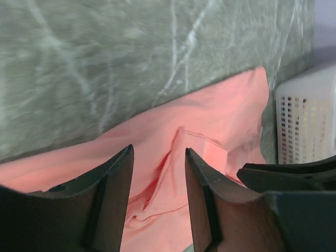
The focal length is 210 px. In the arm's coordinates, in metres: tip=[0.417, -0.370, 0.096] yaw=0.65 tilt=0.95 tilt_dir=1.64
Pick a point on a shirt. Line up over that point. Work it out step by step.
Shirt: pixel (199, 131)
Going straight down, the gripper lands at: (120, 137)
Gap right in the picture ≈ 0.103 m
Gap up in the picture ≈ -0.002 m
Picture right, in the arm's axes = (cos(yaw), sin(yaw)) = (cos(0.65), sin(0.65)) = (0.796, 0.605)
Picture up, in the arm's axes = (-sin(yaw), cos(yaw)) = (-0.605, 0.796)
Move = gap right × picture right + gap up × picture up = 0.103 × (0.796, 0.605) + (-0.002) × (-0.605, 0.796) = (0.083, 0.061) m
Target = tip + move = (0.417, -0.370) + (0.083, 0.061) = (0.500, -0.309) m
Distance to move = √(0.083² + 0.061²) = 0.103 m
Lined up before moving (within 0.02 m)? 0.103 ≥ 0.02, so no
